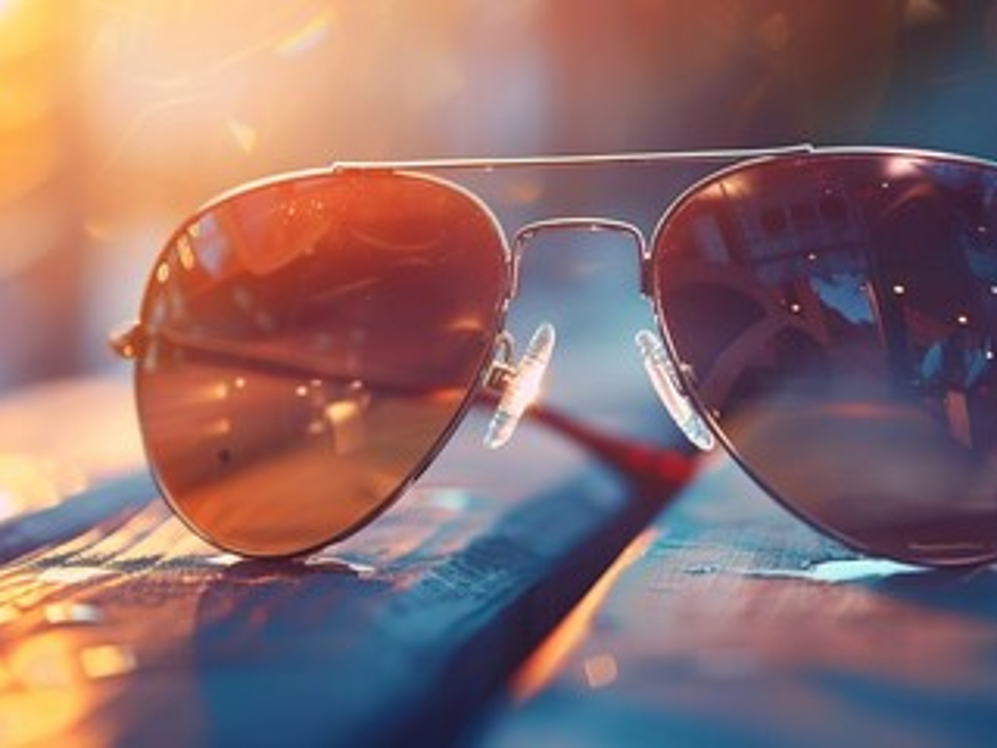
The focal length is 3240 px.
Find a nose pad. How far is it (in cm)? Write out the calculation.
Location: (518, 384)
Endpoints: (490, 447), (546, 325)
Span in the image = √((546 - 490)² + (447 - 325)²) = 134 px
True span ≈ 1.8 cm
Depth = focal length · true span / span in the image = 3240 · 1.8 / 134 = 43.5 cm
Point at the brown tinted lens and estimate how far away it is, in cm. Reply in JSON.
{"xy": [901, 347], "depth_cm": 42.0}
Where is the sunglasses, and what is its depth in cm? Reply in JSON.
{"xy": [755, 344], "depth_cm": 43.1}
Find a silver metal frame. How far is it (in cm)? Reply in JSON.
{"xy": [521, 238], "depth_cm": 45.3}
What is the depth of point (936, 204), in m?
0.421
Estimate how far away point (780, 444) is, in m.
0.427
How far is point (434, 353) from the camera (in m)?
0.442
